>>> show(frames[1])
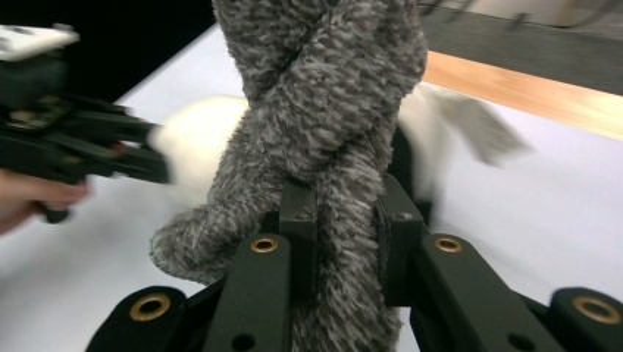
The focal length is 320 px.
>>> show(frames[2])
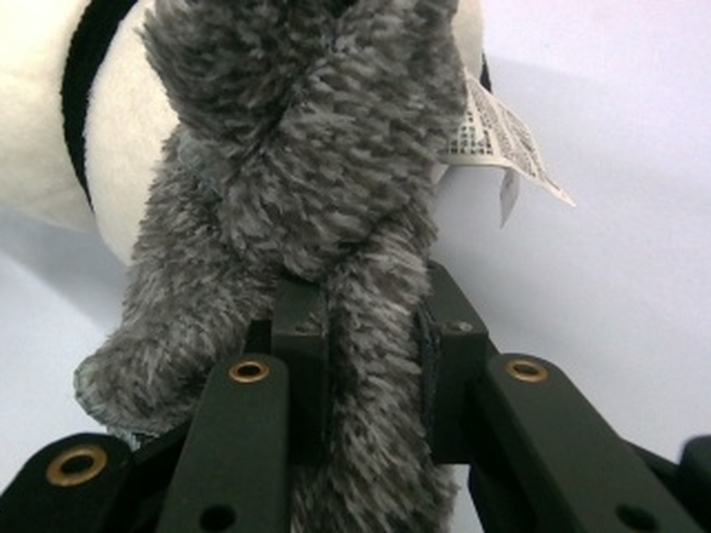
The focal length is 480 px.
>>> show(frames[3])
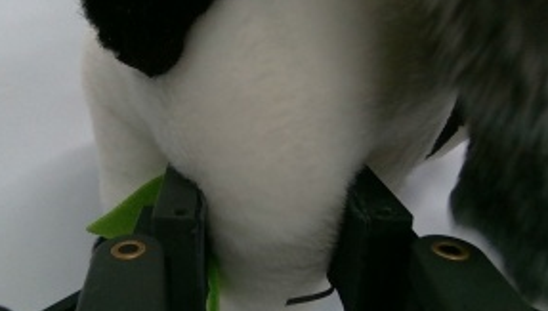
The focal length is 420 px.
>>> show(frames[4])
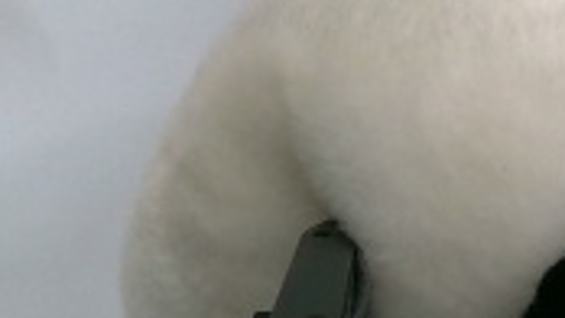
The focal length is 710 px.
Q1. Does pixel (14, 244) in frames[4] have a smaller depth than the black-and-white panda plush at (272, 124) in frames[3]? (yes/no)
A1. No.

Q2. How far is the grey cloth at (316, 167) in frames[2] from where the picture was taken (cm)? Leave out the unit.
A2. 8.0

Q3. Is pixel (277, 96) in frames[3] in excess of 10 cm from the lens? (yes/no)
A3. No.

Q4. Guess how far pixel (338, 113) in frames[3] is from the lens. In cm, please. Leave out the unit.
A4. 8.3

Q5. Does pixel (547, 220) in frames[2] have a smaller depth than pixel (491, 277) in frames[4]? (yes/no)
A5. No.

